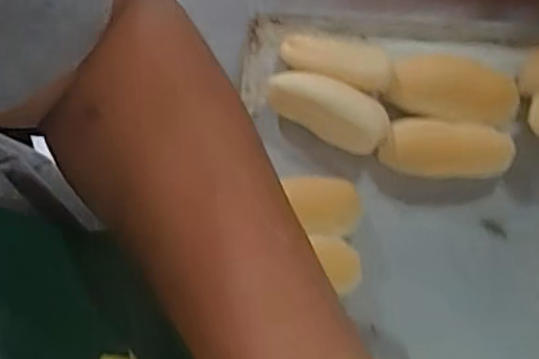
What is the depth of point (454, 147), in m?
0.441
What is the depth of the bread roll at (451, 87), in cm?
45.9
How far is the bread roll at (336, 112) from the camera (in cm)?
45.3
